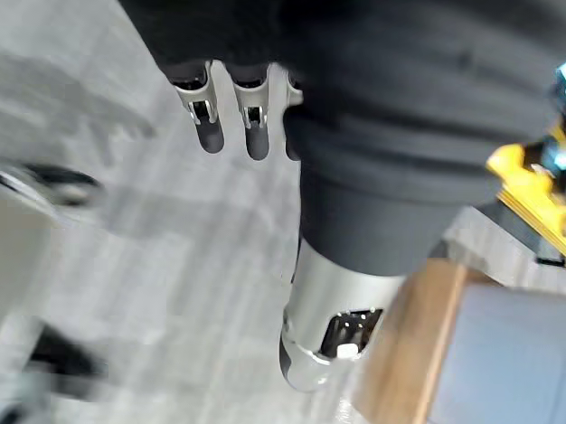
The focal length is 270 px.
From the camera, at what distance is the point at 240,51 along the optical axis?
0.244 ft

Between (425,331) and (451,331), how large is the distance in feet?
0.222

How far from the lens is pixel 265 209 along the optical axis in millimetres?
643

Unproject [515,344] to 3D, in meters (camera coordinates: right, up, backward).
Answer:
(0.504, -0.288, -0.568)

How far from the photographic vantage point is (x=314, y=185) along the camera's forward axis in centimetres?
7.7

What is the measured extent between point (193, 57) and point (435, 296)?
853 millimetres

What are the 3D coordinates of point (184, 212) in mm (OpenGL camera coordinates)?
(-200, 0, -564)

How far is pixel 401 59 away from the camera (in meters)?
0.050

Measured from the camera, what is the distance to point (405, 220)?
7.1 centimetres

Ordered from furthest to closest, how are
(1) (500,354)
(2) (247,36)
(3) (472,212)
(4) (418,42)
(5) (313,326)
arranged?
1. (3) (472,212)
2. (1) (500,354)
3. (5) (313,326)
4. (2) (247,36)
5. (4) (418,42)

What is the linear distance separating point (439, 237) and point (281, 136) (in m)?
0.598

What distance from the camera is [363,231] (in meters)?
0.074

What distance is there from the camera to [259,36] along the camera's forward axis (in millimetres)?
67

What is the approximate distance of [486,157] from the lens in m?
0.066

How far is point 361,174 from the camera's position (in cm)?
6.6

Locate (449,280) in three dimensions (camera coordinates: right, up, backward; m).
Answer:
(0.456, -0.188, -0.731)

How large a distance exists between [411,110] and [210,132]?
0.131 metres

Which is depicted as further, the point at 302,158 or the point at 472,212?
the point at 472,212

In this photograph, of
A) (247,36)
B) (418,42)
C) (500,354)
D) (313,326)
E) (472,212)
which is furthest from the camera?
(472,212)

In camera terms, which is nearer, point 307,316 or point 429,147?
point 429,147

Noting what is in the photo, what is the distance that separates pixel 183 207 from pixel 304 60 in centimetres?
54.3

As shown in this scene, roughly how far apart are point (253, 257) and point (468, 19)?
611mm

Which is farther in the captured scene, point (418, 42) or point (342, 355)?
point (342, 355)
